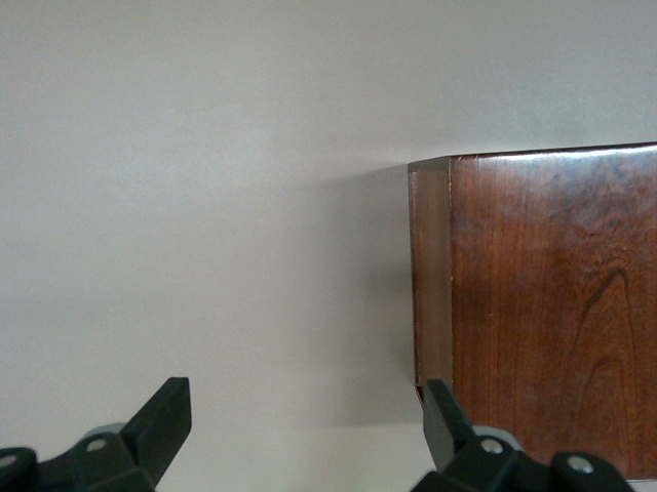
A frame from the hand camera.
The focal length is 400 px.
At what distance from the camera does the spot at (382, 340) appear in cm? Return JSON.
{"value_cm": 61.3}
Estimate the true distance between the spot at (11, 242) and the spot at (382, 340). I need it in cm. Return JSON.
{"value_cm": 58.0}
Please compute the straight-line distance between the spot at (455, 24) and the spot at (27, 24). I need it in cm. Return JSON.
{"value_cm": 58.1}
Is the spot at (325, 332) out past 25 centimetres from the camera? Return JSON.
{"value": true}
What is the distance between the camera and the spot at (455, 24) in cm? Return JSON.
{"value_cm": 53.3}
Please report the distance between the lens and the spot at (27, 24). I need it in cm. Return JSON.
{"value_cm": 54.0}
